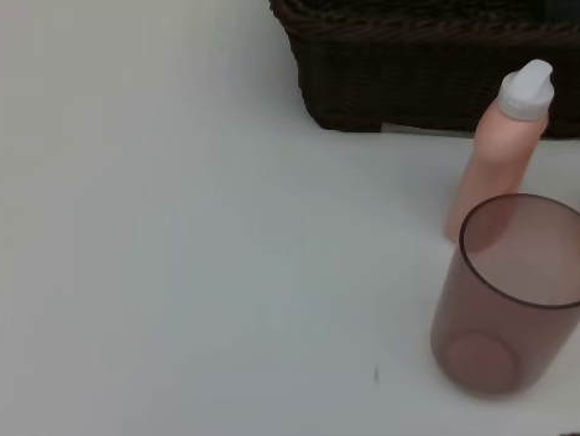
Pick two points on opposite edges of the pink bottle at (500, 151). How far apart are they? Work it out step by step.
Physical span ~ 3.4 cm
Endpoints: (473, 140), (529, 164)
Span in the image = sqrt((529 - 473)**2 + (164 - 140)**2) = 61 px
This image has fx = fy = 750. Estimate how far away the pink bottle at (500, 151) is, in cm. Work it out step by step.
Distance from the camera = focal length * physical span / span in the image = 750 * 3.4 / 61 = 41.8 cm
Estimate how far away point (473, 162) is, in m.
0.432
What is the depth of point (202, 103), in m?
0.537
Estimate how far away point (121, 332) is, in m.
0.423
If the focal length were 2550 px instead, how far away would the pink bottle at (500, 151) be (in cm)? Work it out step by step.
Distance from the camera = focal length * physical span / span in the image = 2550 * 3.4 / 61 = 142.1 cm
